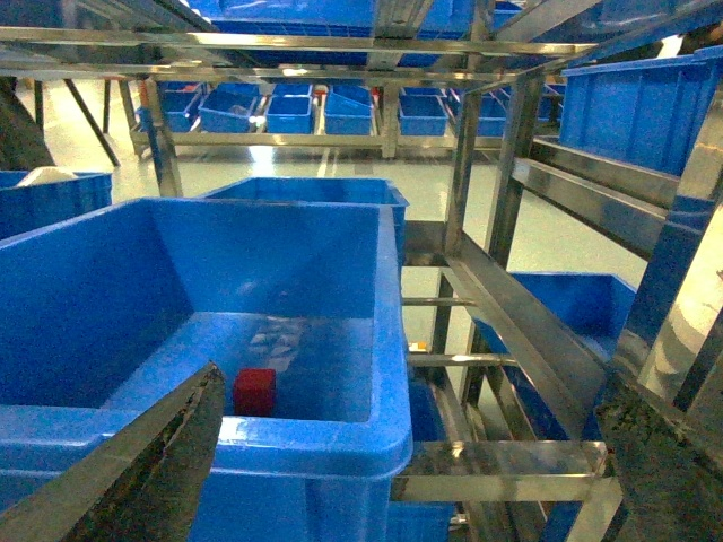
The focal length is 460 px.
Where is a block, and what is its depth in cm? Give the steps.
Location: (254, 392)
Endpoints: (233, 392), (275, 392)
Size in the image = 275 - 233 = 42 px
Real size ≈ 3.9 cm
Depth = focal length × real size / size in the image = 460 × 3.9 / 42 = 42.7 cm
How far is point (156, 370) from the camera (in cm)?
51.9
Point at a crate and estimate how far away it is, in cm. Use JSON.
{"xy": [316, 435], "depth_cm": 18.0}
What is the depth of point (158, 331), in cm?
60.8
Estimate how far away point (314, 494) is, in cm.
20.6
